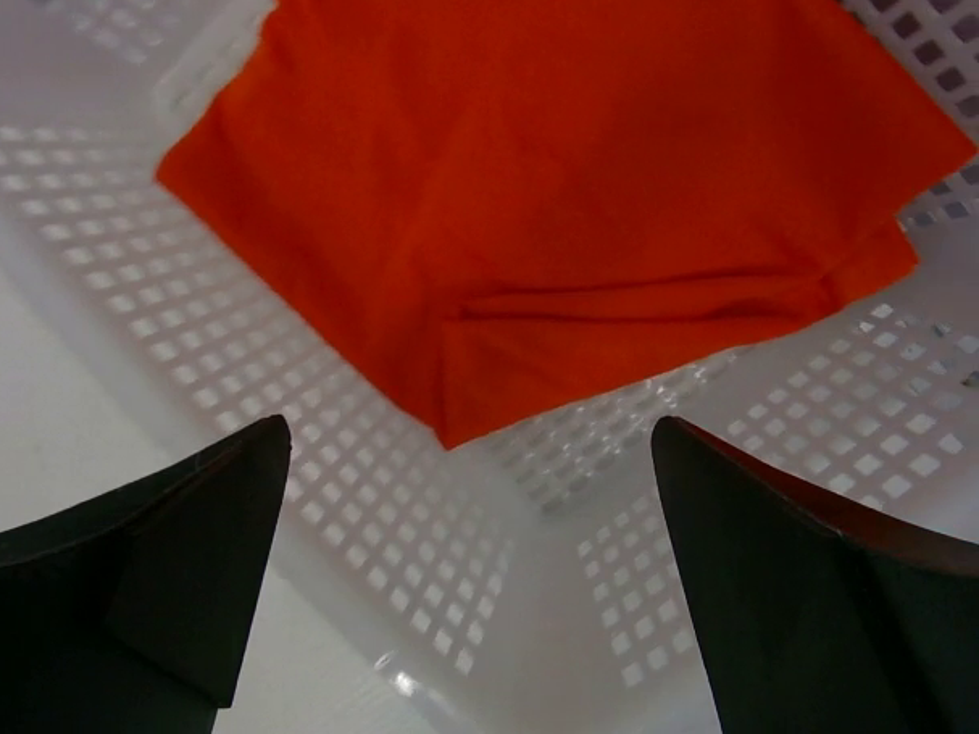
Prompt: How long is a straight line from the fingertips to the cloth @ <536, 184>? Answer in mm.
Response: 125 mm

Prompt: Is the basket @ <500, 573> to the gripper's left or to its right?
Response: right

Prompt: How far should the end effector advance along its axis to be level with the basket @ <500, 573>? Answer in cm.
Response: 1.4 cm

